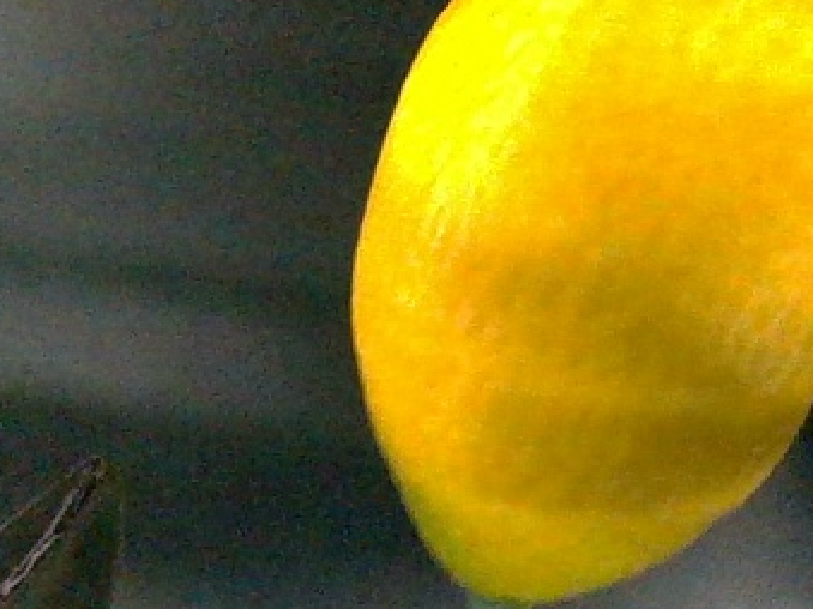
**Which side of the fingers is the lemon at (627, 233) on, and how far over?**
It comes to 0.4 inches right.

